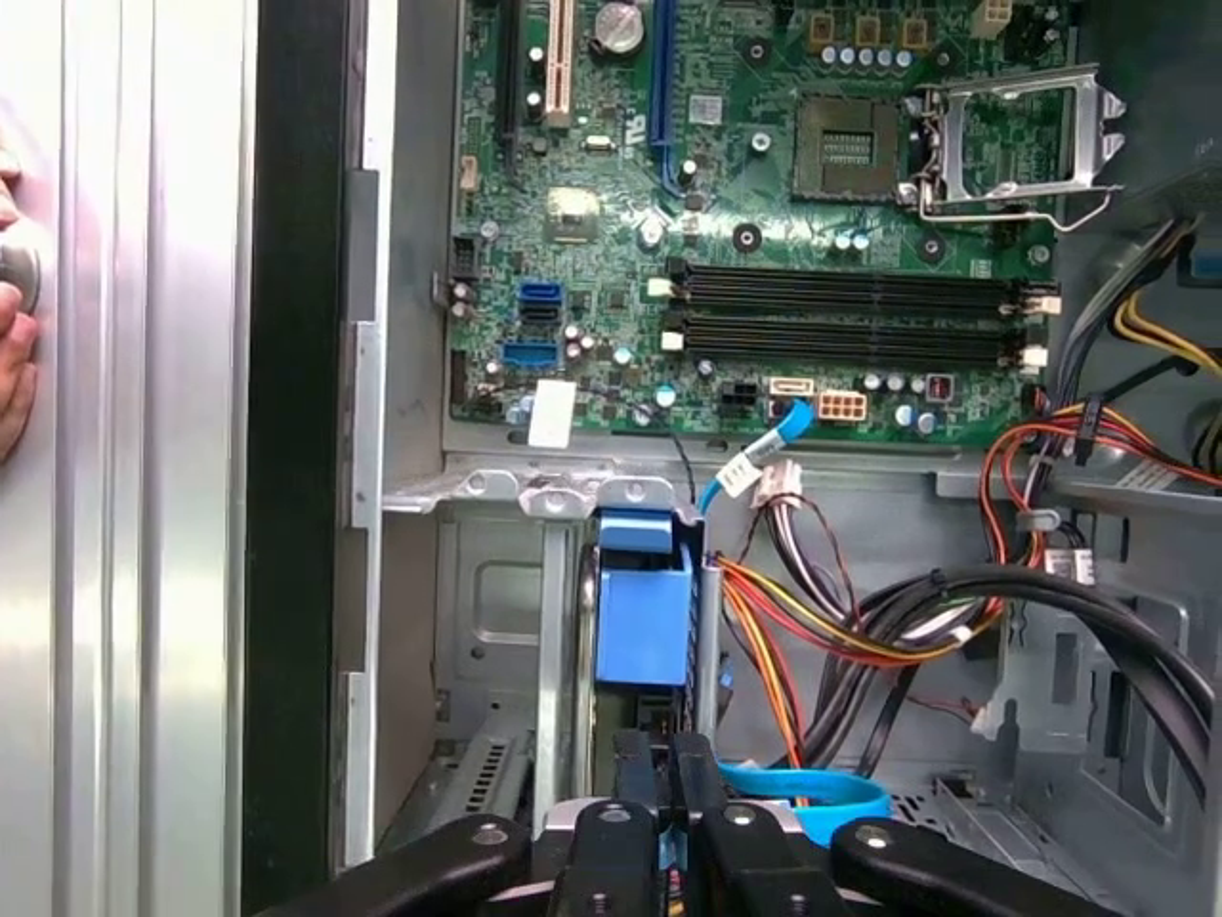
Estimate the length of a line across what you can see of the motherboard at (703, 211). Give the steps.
True size ≈ 24.0 cm
Edge pixels: (456, 202), (1050, 225)
Apparent size = √((1050 - 456)² + (225 - 202)²) = 594 px
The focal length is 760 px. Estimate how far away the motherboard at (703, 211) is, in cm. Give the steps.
Depth = focal length · true size / apparent size = 760 · 24.0 / 594 = 30.7 cm
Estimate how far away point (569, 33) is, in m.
0.289
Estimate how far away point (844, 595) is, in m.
0.322
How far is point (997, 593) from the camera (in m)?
0.259
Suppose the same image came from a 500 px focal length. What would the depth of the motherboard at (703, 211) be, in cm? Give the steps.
Depth = focal length · true size / apparent size = 500 · 24.0 / 594 = 20.2 cm
